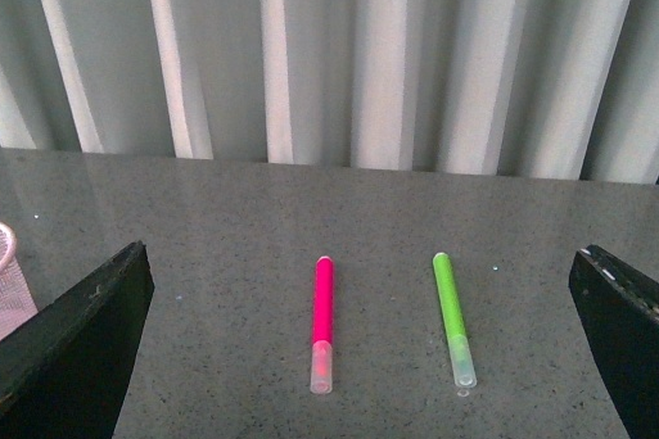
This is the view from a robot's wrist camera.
* **finger alignment to the green marker:** right by 11 cm, down by 26 cm
* **the pink pen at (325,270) forward separation from the fingertips along the gripper's axis:** 27 cm
* **the green marker distance from lens:** 43 cm
* **the pink pen offset above or below gripper aim (wrist camera):** down by 26 cm
